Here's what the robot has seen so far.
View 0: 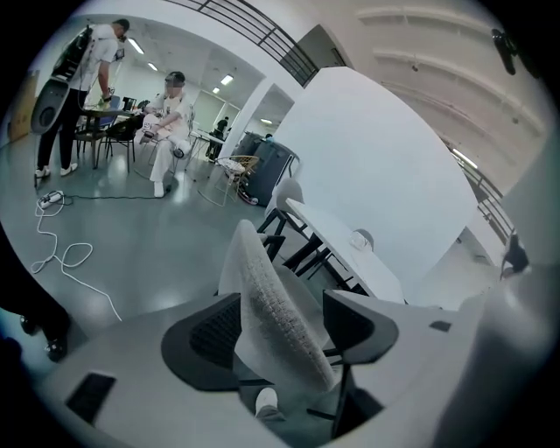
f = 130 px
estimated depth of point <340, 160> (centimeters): 178
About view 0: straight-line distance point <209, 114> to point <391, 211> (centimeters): 806
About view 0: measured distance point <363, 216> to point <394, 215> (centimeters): 38
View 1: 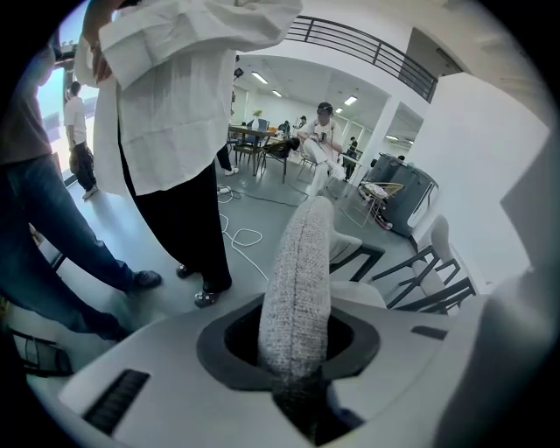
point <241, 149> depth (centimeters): 183
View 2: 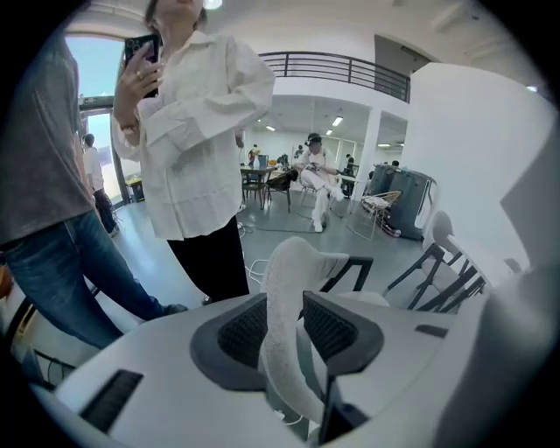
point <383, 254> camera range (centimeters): 137
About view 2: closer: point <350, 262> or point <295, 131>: point <350, 262>
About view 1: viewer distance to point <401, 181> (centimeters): 152
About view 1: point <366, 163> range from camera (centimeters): 263
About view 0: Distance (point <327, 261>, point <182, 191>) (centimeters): 216
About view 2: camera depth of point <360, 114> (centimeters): 281
